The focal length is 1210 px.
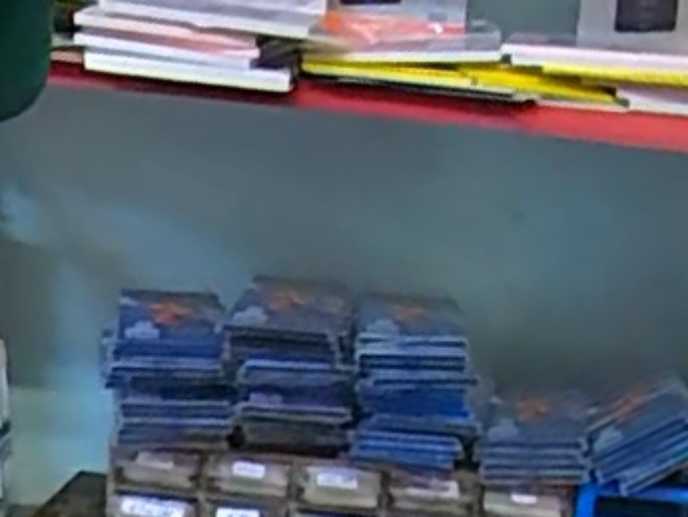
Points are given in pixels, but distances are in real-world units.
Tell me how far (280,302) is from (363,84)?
0.282 meters

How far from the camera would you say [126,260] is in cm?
176.3

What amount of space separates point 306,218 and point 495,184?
28.8 cm

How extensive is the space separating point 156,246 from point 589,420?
69.8 centimetres

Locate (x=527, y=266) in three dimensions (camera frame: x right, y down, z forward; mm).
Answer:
(233, 10, 1531)

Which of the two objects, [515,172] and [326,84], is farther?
[515,172]

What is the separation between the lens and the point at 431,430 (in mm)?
1334

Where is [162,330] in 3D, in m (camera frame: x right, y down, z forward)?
(-0.196, 0.078, 1.328)

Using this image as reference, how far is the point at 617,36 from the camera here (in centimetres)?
144.4

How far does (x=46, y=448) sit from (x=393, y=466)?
59.1 centimetres

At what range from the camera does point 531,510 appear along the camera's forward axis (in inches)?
53.36

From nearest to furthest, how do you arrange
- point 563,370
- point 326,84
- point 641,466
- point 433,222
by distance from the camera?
1. point 326,84
2. point 641,466
3. point 563,370
4. point 433,222

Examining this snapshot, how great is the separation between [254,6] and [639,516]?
71.4cm

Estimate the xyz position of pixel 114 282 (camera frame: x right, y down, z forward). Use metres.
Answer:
(-0.327, 0.035, 1.756)

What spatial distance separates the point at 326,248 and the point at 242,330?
0.393 m

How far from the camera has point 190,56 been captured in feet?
3.937

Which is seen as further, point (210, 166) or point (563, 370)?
point (210, 166)

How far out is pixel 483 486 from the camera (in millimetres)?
1353

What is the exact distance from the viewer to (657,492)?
131.4 cm

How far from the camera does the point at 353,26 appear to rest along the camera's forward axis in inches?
56.94

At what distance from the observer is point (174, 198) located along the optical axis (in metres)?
1.769

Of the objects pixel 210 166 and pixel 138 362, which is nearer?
pixel 138 362

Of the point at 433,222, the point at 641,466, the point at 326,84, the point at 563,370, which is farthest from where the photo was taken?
the point at 433,222
